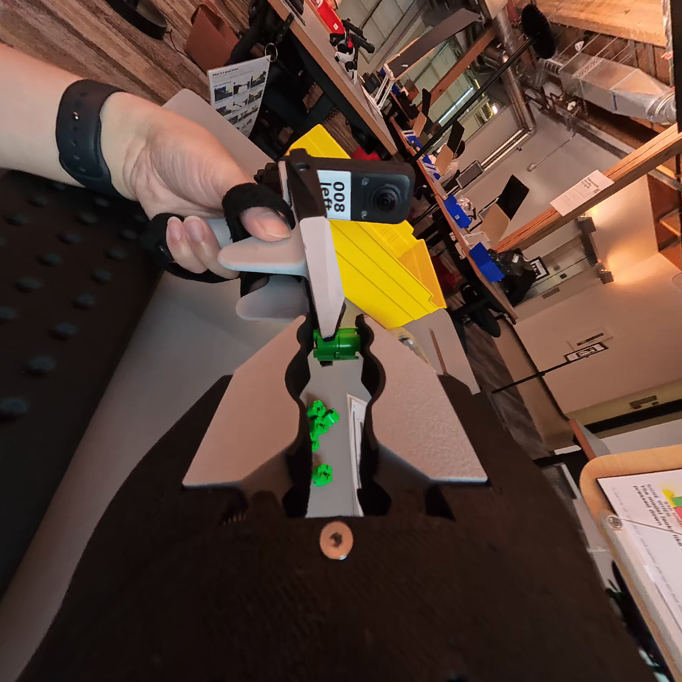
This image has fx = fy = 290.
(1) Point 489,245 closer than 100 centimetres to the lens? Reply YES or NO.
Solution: NO
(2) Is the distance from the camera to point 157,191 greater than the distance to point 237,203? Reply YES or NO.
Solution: YES
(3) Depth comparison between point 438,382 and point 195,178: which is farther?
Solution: point 195,178
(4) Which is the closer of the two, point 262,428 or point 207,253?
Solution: point 262,428
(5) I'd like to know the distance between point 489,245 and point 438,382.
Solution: around 266.9 centimetres
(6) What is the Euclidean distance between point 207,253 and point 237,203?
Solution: around 4.8 centimetres
